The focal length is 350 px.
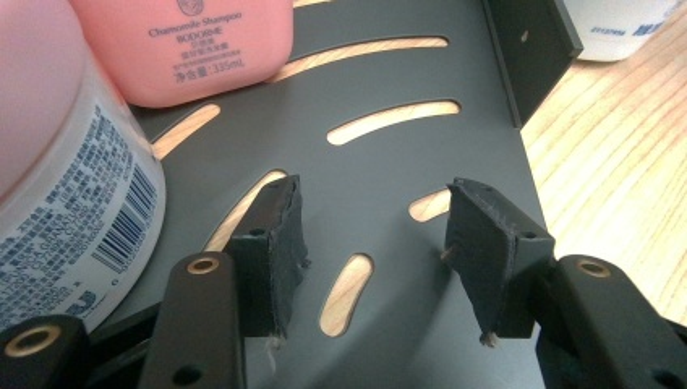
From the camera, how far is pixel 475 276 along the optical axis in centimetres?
8.0

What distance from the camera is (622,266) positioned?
0.380ft

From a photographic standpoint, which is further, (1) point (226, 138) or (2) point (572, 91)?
(2) point (572, 91)

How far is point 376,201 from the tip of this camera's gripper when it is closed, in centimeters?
0.7

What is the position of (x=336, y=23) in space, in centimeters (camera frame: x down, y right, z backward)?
(-8.0, -0.3, -16.3)

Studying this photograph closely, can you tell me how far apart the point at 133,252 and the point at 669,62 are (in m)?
0.242

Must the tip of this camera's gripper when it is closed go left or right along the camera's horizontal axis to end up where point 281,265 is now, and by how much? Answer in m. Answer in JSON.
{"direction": "left", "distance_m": 0.022}

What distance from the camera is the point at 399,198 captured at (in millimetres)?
120

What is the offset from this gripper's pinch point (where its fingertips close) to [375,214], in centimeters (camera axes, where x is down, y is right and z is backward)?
(-0.1, 0.1, -0.3)

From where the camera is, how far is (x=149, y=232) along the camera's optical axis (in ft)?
0.318

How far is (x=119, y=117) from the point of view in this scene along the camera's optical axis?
83mm

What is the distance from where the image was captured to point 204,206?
11.3cm

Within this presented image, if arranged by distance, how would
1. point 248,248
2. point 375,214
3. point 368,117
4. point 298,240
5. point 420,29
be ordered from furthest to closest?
point 420,29
point 368,117
point 375,214
point 298,240
point 248,248

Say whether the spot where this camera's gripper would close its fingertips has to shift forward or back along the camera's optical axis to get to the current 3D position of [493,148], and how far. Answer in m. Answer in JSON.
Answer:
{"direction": "forward", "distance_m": 0.019}

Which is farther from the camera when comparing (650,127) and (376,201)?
(650,127)

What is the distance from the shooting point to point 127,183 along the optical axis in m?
0.084

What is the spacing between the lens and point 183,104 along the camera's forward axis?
13.2 cm

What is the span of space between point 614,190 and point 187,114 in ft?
0.532

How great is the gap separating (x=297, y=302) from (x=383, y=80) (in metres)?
0.096

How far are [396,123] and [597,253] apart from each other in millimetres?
82

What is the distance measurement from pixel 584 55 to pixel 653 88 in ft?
0.118

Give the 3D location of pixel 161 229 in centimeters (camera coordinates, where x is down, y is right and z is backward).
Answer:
(1.1, -5.6, -10.8)

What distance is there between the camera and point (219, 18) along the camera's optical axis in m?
0.104

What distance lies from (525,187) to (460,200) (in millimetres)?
55

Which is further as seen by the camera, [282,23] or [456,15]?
[456,15]

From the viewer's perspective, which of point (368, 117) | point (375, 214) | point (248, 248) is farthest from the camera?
point (368, 117)

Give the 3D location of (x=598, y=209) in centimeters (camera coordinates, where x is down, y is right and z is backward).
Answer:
(0.5, 9.2, -12.6)
